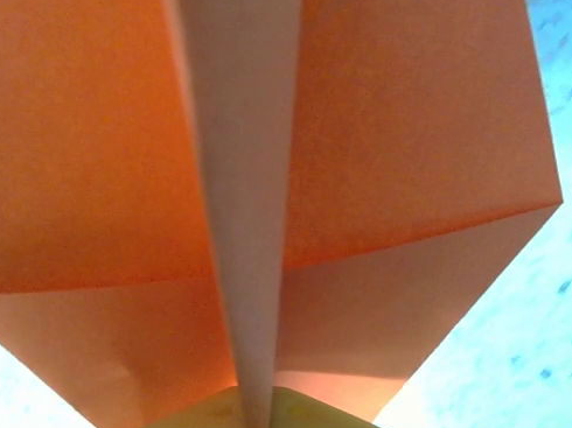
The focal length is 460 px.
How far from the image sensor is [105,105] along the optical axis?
0.073m

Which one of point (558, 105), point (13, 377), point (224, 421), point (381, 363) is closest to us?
point (224, 421)

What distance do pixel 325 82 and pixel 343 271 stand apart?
31mm

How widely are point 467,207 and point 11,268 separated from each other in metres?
0.079

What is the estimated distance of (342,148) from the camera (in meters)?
0.078

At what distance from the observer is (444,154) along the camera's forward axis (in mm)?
82

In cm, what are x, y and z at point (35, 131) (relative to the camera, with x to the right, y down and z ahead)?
(-4.1, -1.4, 7.3)

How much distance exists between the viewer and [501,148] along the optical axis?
0.086 m

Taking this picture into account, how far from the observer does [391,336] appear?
9.4cm

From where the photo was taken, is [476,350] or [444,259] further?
[476,350]

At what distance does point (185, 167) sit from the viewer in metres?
0.074

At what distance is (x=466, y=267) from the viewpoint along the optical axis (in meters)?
0.089

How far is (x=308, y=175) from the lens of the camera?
0.250 feet

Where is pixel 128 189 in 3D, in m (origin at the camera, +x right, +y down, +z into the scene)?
(-0.026, -0.004, 0.073)

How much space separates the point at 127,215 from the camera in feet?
0.240

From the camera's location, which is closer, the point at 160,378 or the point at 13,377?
the point at 160,378

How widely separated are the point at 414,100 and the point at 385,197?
0.018 metres

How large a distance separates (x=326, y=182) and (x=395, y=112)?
1.7cm

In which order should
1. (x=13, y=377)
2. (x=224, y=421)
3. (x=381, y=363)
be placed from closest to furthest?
(x=224, y=421) < (x=381, y=363) < (x=13, y=377)

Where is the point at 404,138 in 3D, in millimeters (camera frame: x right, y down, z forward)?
(20, -13, 81)

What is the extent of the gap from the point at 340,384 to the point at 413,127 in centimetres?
5.5

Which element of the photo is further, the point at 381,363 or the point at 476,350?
the point at 476,350
